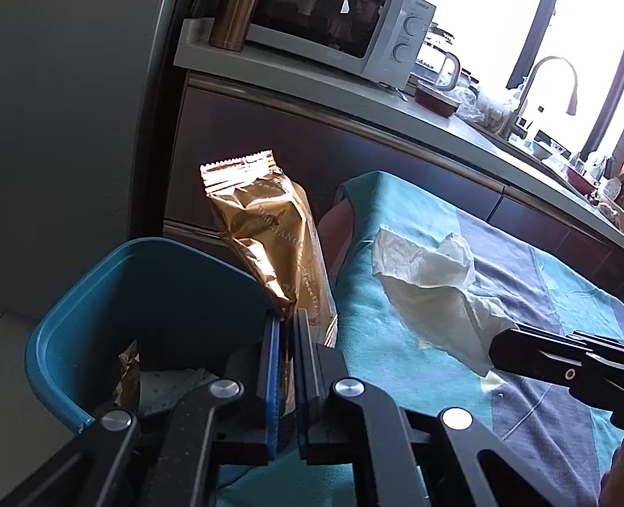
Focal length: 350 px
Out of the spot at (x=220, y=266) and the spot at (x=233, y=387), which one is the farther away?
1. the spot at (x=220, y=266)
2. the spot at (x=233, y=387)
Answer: 1
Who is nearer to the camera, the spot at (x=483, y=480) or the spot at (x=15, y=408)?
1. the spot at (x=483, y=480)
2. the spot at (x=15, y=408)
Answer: 1
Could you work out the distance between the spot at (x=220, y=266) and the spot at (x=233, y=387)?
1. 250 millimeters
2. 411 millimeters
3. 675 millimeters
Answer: 1
